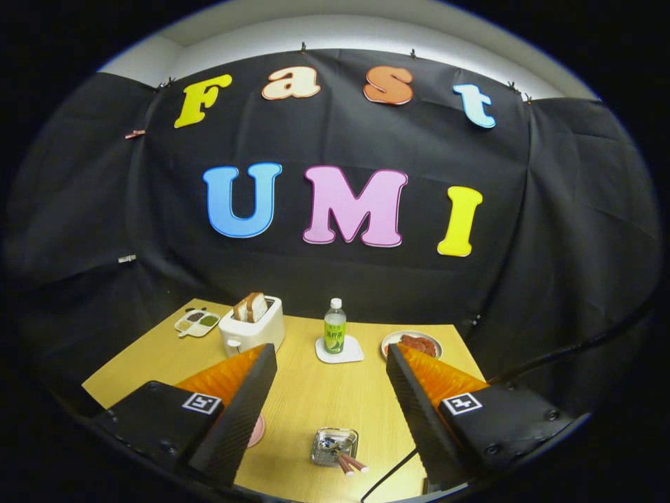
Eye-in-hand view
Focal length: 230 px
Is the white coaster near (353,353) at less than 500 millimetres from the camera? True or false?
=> False
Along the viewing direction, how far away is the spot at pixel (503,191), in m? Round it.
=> 0.72 metres
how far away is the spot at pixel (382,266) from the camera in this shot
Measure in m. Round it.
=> 0.83 metres
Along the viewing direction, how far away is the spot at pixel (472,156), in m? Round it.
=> 0.70 metres
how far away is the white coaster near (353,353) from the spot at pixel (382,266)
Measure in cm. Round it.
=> 38 centimetres
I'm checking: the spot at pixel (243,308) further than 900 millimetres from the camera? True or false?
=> False
